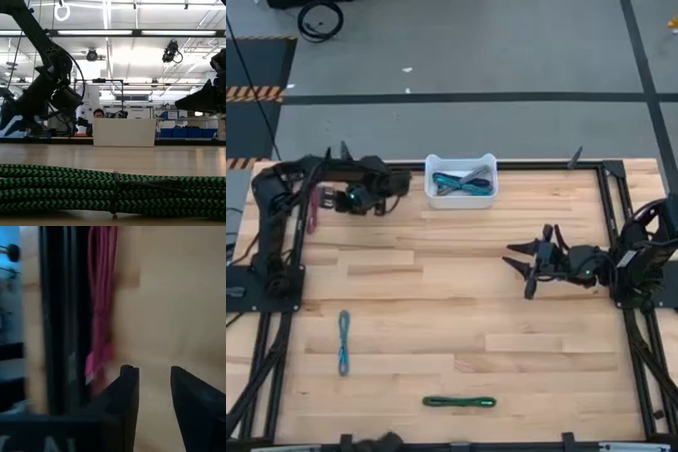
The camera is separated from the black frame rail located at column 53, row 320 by 225 millimeters.
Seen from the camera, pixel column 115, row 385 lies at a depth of 80 millimeters.
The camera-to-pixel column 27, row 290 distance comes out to 317 millimeters.
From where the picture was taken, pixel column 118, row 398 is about 69 millimeters away.
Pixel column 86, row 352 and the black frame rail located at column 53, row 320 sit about 57 millimeters from each other.
